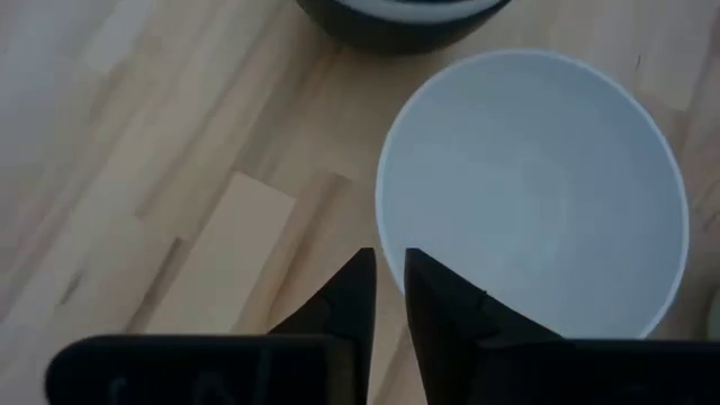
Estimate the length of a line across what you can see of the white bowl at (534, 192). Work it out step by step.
Physical size ≈ 15.3 cm
Edge pixels: (382, 147), (689, 230)
Size in pixels = √((689 - 382)² + (230 - 147)²) = 318 px
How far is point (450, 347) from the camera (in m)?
0.07
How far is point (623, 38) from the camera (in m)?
0.28
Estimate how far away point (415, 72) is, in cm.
25.2
